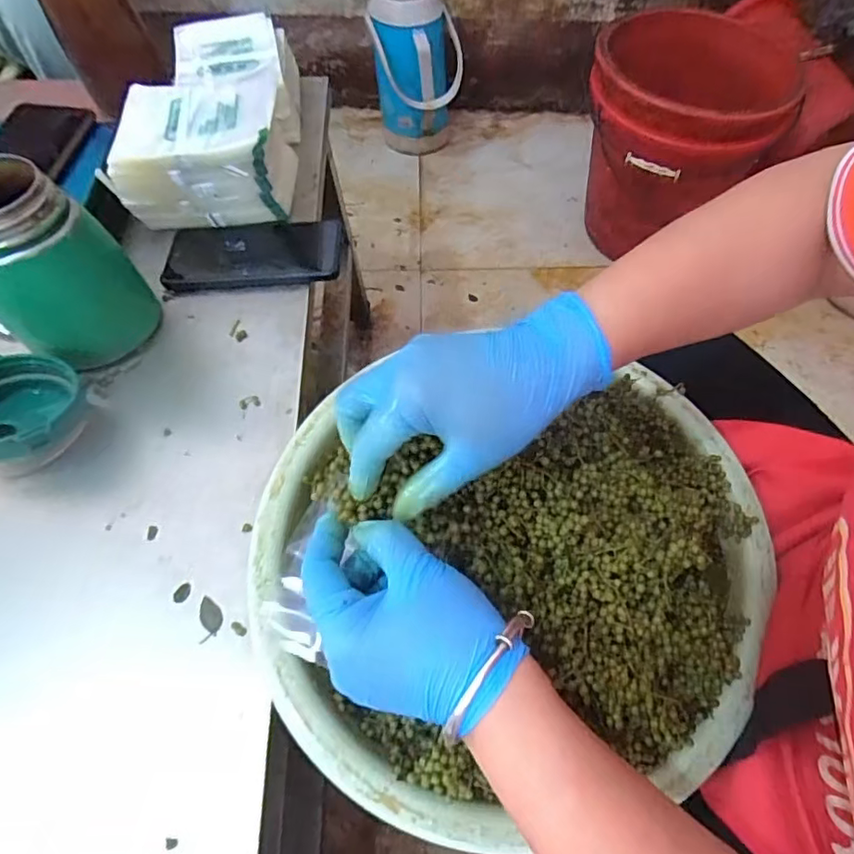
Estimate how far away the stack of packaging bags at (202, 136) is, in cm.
60.1
